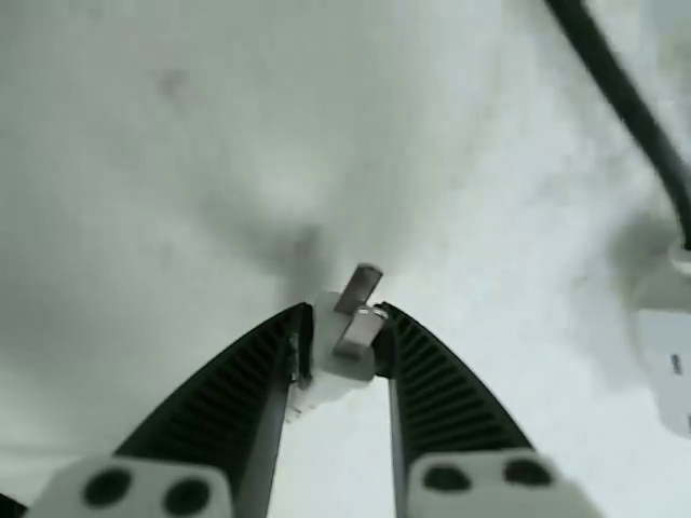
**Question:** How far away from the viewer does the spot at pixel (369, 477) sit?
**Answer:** 0.19 m.

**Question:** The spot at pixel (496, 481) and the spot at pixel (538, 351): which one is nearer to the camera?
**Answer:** The spot at pixel (496, 481).

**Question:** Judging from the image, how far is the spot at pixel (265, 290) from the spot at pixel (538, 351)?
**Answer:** 0.09 m.

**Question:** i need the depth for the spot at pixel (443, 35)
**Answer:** 0.11 m.

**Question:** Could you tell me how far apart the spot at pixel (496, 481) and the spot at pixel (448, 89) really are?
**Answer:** 0.08 m.

